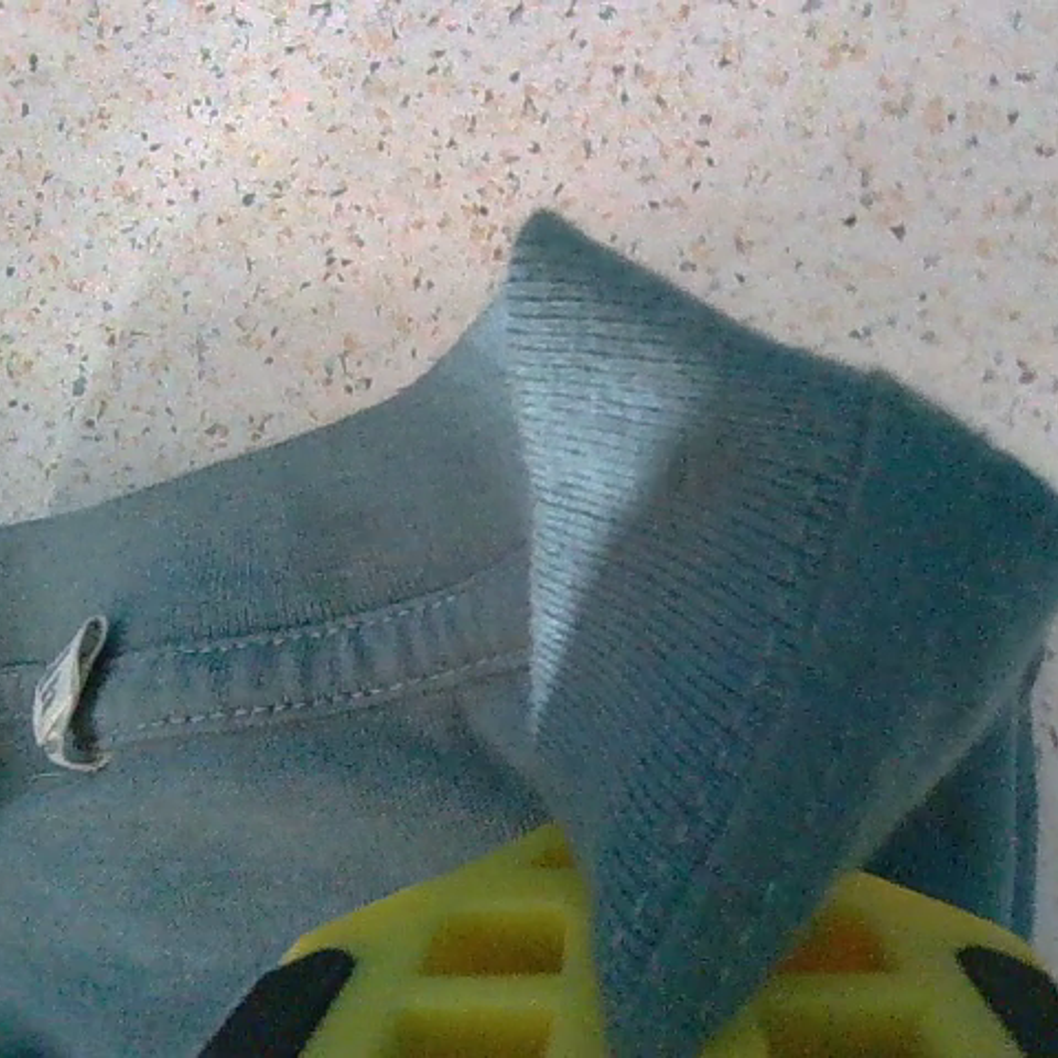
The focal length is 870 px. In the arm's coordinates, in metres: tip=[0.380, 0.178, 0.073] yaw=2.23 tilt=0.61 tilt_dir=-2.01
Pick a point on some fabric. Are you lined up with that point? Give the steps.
Fabric: pixel (657, 578)
Spot straight below the gripper: (754, 762)
Error right in the picture ≈ 0.006 m, after correcting for the viewing angle (in raw pixels, the point is left of the landing spot)
Error up in the picture ≈ 0.029 m
Picture right, in the arm's axes = (cos(yaw), sin(yaw)) = (cos(2.23), sin(2.23)) = (-0.612, 0.790)
Picture up, in the arm's axes = (-sin(yaw), cos(yaw)) = (-0.790, -0.612)
Move = error right × picture right + error up × picture up = 0.006 × (-0.612, 0.790) + 0.029 × (-0.790, -0.612) = (-0.027, -0.013) m
Goal = tip + move = (0.380, 0.178) + (-0.027, -0.013) = (0.353, 0.165) m
Distance to move = √((-0.027)² + (-0.013)²) = 0.030 m
Lined up (within 0.02 m)? 0.030 ≥ 0.02, so no
